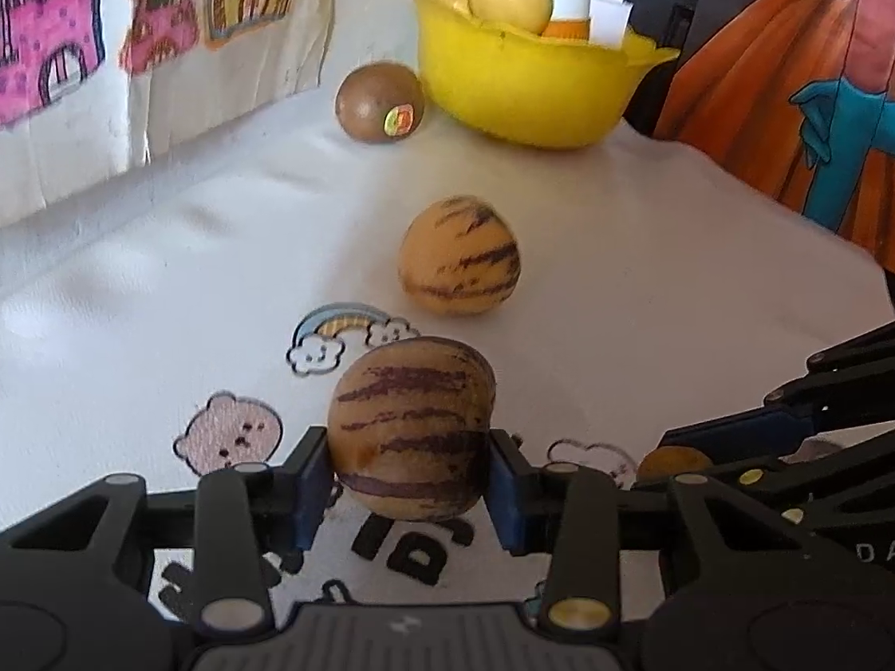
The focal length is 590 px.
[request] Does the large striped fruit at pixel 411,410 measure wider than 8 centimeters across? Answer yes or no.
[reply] no
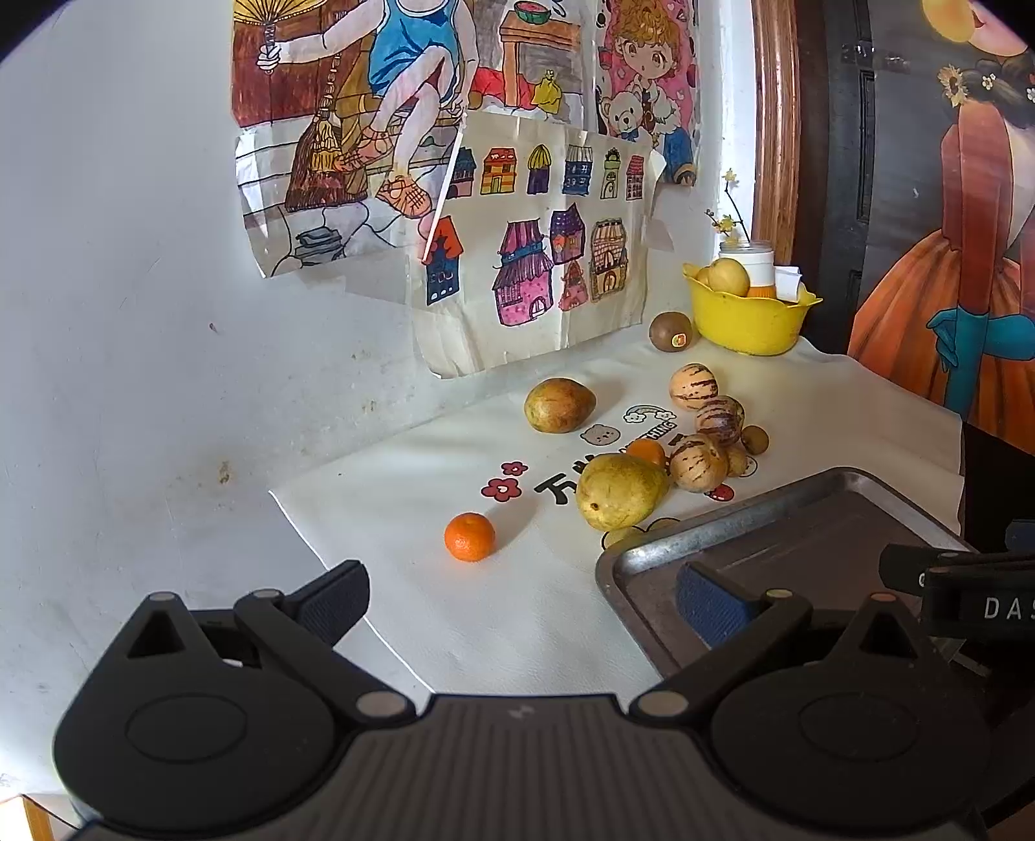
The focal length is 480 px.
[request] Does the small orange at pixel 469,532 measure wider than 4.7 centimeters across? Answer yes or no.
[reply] no
